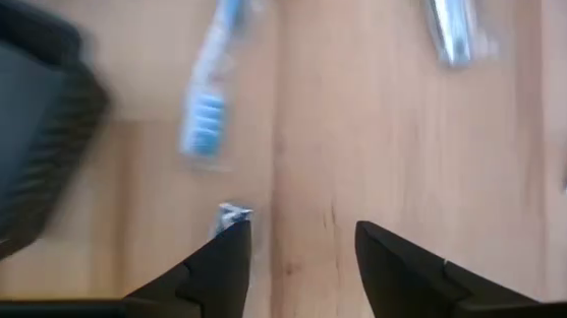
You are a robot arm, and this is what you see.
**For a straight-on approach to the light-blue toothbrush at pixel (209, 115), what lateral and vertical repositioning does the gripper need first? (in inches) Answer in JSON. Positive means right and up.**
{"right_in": -1.7, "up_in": 1.2}

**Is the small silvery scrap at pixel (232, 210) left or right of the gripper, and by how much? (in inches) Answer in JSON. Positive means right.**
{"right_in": -1.2}

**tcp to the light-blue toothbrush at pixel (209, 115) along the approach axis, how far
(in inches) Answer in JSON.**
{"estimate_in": 2.6}

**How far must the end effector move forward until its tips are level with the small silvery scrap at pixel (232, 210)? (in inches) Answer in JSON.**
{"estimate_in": 2.1}

